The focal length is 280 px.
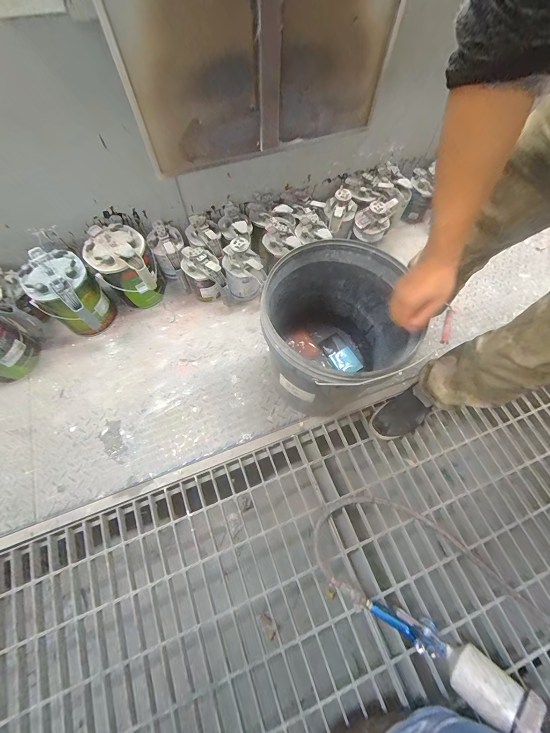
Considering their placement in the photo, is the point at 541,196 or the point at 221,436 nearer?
the point at 541,196

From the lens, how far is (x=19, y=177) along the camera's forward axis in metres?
0.80

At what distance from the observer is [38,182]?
0.84 m

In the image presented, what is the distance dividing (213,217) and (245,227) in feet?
0.46

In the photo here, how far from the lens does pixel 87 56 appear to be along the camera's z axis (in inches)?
22.71

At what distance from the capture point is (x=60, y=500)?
2.398ft

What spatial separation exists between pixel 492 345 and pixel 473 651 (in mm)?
609

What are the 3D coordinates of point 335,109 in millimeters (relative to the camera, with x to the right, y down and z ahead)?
(160, -682, 751)

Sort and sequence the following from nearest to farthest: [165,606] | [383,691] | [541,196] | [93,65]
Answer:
[541,196]
[93,65]
[383,691]
[165,606]

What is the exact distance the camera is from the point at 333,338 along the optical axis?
2.843 ft

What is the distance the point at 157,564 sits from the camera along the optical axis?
93.4 cm

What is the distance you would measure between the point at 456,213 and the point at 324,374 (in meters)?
0.30

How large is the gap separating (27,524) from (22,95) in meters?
0.95

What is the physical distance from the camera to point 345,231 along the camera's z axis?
3.347 ft

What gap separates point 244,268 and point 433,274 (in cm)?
56.7

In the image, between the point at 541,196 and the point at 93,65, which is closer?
the point at 541,196

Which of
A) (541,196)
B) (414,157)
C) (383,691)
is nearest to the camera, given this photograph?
(541,196)

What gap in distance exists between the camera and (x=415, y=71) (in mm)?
796

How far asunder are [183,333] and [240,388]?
0.892 feet

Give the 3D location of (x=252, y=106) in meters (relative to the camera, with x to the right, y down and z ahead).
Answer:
(-0.056, -0.631, 0.688)

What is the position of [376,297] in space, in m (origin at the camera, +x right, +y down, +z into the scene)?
(0.249, -0.171, 0.702)

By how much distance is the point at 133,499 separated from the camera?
2.456ft

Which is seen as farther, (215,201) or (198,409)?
(215,201)
